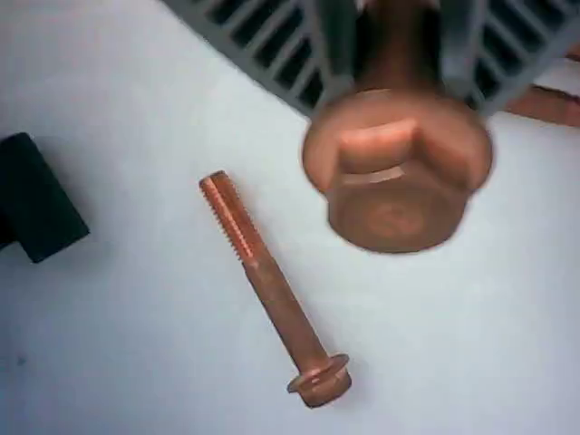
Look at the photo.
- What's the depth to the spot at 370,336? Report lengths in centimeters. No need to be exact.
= 24
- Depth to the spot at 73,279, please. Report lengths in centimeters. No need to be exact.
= 24
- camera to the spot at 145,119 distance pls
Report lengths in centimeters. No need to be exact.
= 25
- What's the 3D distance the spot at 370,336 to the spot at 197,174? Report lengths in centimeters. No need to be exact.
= 14
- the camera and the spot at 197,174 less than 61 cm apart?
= Yes.
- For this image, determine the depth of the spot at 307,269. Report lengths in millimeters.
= 244
